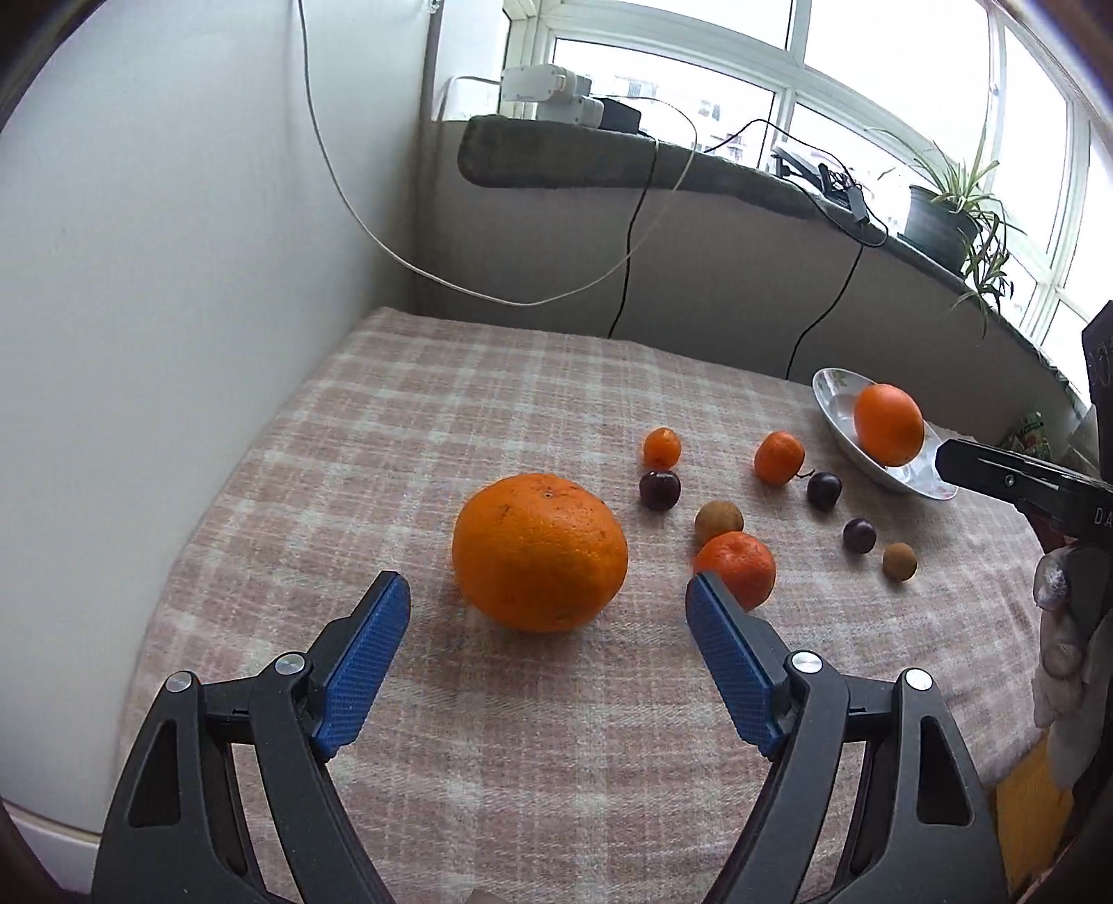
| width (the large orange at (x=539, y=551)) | 6.8 centimetres |
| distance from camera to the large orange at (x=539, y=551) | 14.6 centimetres |
